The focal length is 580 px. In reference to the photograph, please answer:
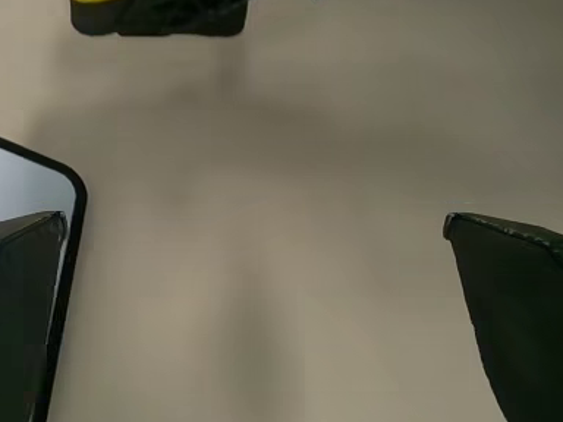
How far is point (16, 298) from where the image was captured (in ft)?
0.246

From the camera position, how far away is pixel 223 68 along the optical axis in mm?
277

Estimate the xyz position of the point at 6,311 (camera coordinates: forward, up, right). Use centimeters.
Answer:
(7.1, -1.3, -3.5)

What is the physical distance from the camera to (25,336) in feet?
0.257

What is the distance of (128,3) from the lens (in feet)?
0.637

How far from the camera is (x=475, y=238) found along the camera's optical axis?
10.0 centimetres

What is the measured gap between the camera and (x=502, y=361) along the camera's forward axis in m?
0.092

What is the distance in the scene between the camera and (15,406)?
0.244 ft

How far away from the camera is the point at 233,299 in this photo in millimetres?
215

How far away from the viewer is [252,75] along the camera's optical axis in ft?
0.898
